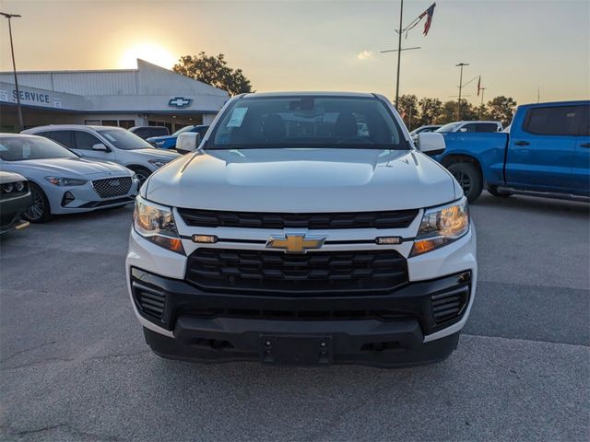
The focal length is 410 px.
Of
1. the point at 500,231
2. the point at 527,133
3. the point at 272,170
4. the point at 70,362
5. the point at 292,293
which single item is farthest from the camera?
the point at 527,133

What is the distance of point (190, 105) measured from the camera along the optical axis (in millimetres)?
38406

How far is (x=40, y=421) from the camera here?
2176 mm

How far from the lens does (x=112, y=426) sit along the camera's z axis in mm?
2133

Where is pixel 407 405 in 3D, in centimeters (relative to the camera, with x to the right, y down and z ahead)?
(62, 102, 229)

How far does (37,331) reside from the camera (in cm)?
315

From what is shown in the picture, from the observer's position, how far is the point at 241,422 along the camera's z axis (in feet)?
7.11

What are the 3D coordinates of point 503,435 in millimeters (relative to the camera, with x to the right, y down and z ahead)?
(1045, 1073, 2072)

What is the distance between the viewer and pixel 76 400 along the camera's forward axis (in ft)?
7.69

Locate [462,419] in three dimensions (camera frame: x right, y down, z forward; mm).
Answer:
(881, 1046, 2180)

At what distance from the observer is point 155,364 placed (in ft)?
8.79

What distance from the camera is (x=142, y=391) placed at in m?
2.41

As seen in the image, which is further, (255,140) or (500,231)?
(500,231)

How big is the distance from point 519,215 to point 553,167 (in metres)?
1.00

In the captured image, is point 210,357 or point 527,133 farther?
point 527,133

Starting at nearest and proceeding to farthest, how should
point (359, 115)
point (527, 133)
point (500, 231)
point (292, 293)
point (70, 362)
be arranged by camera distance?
point (292, 293) < point (70, 362) < point (359, 115) < point (500, 231) < point (527, 133)

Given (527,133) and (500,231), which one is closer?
(500,231)

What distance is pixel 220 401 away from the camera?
2.32 m

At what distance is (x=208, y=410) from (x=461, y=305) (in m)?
1.45

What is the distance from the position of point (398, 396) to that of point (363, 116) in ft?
7.01

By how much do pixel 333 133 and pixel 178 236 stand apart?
169cm

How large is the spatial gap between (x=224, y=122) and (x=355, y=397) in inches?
90.3

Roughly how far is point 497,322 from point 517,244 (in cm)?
274
